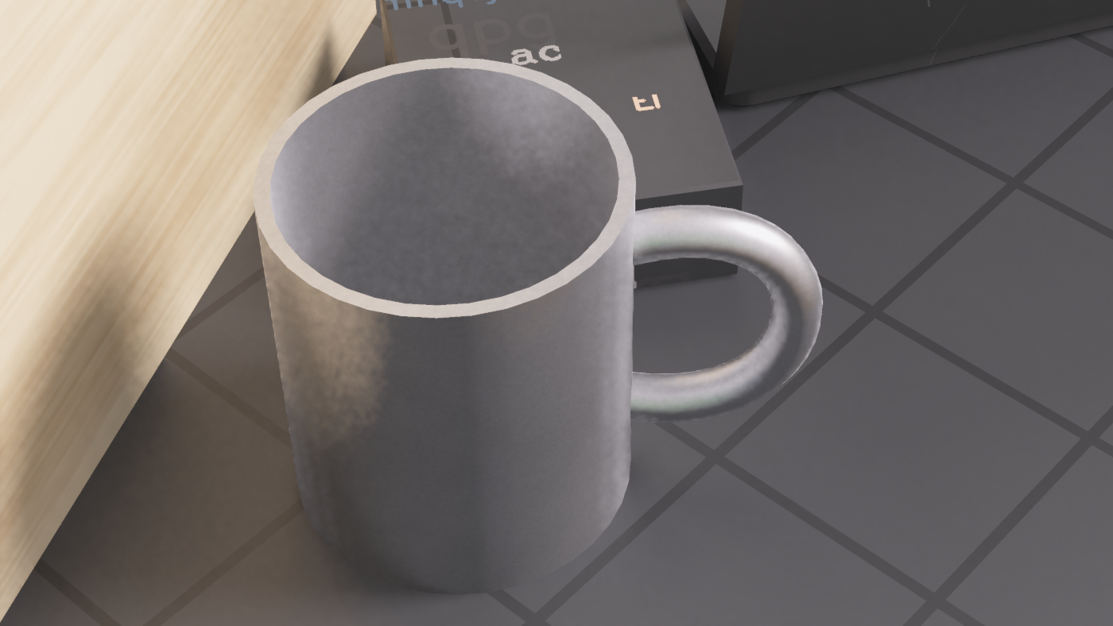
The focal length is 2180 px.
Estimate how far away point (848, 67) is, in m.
0.529
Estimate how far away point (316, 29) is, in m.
0.521
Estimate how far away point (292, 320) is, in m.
0.394
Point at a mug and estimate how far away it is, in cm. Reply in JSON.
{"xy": [495, 386], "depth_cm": 38.8}
